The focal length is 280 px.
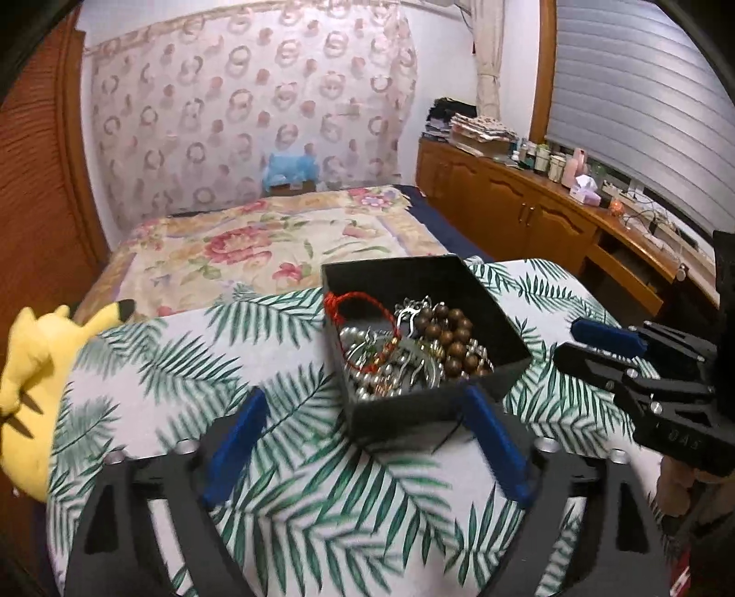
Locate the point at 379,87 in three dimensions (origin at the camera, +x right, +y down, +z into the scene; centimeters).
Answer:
(8.4, -154.6, 148.6)

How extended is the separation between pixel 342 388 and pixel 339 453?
0.04 m

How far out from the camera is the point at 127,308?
47.6 cm

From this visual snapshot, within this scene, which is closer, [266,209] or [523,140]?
[266,209]

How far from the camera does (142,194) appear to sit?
1364mm

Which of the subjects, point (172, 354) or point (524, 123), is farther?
point (524, 123)

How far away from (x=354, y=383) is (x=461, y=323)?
98 mm

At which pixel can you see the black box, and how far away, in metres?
(395,416), 0.164 metres

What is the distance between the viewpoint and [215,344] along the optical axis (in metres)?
0.23

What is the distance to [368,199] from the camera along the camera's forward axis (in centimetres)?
126.5

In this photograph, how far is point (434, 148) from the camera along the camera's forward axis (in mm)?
1743

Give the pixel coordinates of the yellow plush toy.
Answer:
(32, 368)

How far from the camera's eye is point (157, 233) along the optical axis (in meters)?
0.94

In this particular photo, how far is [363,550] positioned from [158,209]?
2184 mm

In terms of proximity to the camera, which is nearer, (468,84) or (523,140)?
(523,140)

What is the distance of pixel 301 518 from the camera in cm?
13.6

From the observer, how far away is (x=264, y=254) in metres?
0.88

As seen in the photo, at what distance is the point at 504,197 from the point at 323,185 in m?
1.23

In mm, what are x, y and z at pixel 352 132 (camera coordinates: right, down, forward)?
(-103, -1254, 1680)
